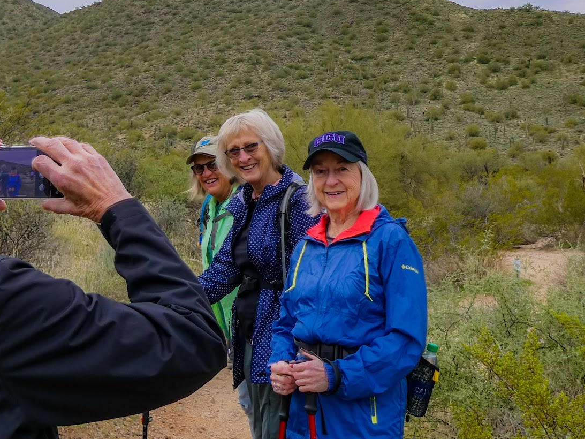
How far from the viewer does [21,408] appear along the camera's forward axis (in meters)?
1.10

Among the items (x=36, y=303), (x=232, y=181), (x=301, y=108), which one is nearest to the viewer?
(x=36, y=303)

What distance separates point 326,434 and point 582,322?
8.97ft

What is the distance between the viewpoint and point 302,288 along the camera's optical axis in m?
2.99

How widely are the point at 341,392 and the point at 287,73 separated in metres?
30.5

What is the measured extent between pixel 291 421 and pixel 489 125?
75.5 feet

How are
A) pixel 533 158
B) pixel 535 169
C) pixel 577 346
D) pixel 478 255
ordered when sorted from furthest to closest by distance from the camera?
pixel 533 158 → pixel 535 169 → pixel 478 255 → pixel 577 346

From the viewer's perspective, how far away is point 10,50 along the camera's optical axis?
133 ft

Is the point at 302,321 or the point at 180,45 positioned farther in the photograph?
the point at 180,45

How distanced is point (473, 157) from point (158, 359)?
50.6 ft

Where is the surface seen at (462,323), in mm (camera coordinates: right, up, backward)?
(1418, -856, -6359)

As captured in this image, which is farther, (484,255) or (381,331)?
(484,255)

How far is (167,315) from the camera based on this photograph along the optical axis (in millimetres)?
1179

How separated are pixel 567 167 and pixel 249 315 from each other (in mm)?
12590

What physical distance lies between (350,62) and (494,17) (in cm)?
928

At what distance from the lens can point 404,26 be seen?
3687 centimetres

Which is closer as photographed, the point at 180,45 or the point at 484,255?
the point at 484,255

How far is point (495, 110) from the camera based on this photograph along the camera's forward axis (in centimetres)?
2647

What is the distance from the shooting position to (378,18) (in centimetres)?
3820

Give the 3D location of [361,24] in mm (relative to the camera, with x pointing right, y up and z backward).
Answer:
(3574, 10072, -37969)

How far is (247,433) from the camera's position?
6.13m

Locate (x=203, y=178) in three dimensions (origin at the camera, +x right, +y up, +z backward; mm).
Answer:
(-534, 250, -4476)

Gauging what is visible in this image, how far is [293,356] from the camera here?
309 cm
